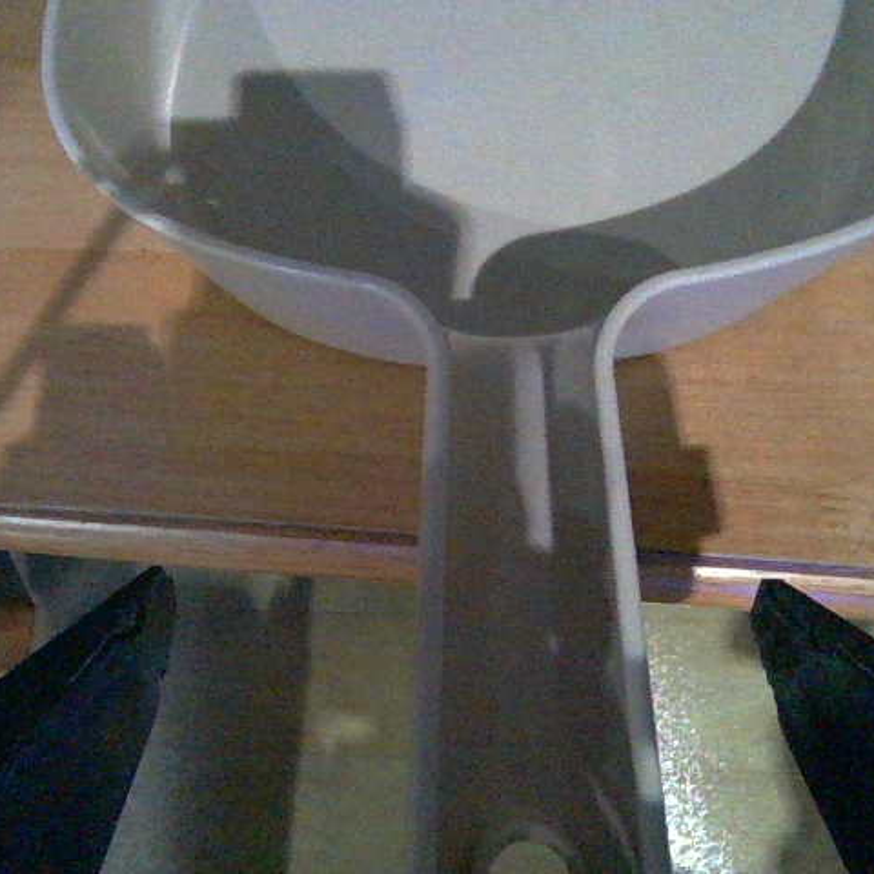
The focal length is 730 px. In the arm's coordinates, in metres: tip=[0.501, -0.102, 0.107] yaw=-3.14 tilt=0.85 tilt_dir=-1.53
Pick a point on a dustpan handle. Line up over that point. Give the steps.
Dustpan handle: pixel (527, 545)
Spot straight below the gripper: (461, 599)
Gap right in the picture ≈ 0.011 m
Gap up in the picture ≈ 0.010 m
Picture right, in the arm's axes = (cos(yaw), sin(yaw)) = (cos(-3.14), sin(-3.14)) = (-1.000, -0.002)
Picture up, in the arm's axes = (-sin(yaw), cos(yaw)) = (0.002, -1.000)
Move = gap right · picture right + gap up · picture up = 0.011 · (-1.000, -0.002) + 0.010 · (0.002, -1.000) = (-0.011, -0.010) m
New position = tip + move = (0.501, -0.102) + (-0.011, -0.010) = (0.490, -0.112) m
Distance to move = √((-0.011)² + (-0.010)²) = 0.015 m
Lined up already (within 0.02 m)? 0.015 < 0.02, so yes
